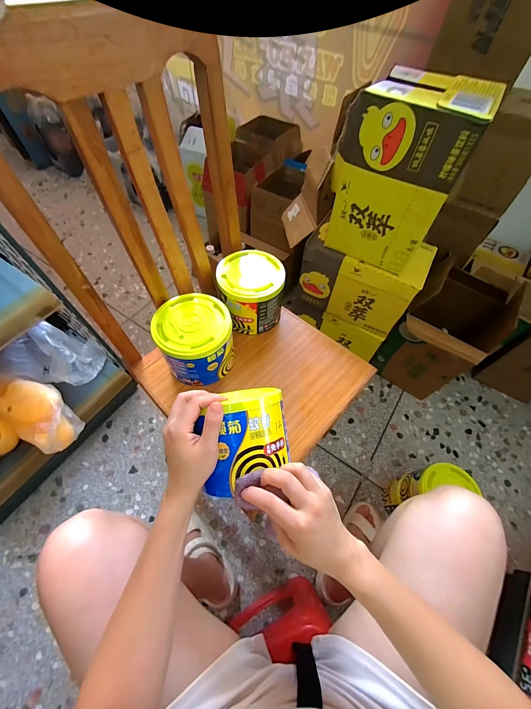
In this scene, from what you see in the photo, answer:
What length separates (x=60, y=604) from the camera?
0.35 m

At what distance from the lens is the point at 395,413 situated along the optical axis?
98.2 cm

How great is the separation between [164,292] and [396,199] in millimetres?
500

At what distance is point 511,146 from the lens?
74.1 centimetres

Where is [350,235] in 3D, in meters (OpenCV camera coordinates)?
(0.208, -0.291, 0.689)

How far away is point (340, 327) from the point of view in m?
0.95

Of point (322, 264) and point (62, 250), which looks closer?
point (62, 250)

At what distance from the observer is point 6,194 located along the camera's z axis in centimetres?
29.4

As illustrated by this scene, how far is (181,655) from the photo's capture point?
0.39 meters

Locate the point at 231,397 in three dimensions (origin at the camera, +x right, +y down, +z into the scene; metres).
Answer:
(-0.050, 0.063, 0.413)

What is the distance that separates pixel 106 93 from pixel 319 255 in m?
0.56

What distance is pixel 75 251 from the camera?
1.34 m

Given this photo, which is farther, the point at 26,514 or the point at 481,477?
the point at 481,477

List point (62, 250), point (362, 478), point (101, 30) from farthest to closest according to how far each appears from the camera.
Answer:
1. point (362, 478)
2. point (62, 250)
3. point (101, 30)

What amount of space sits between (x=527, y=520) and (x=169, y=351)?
3.697 feet

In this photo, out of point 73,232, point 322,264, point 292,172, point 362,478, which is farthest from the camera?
point 73,232

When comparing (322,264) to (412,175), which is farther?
(322,264)

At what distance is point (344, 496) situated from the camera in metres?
0.84

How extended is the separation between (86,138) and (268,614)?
38.62 inches

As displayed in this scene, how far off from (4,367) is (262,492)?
0.80 m

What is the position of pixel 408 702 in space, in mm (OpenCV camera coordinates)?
(185, 449, 364)

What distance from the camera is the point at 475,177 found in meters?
0.83

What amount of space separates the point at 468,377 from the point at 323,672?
1025 mm
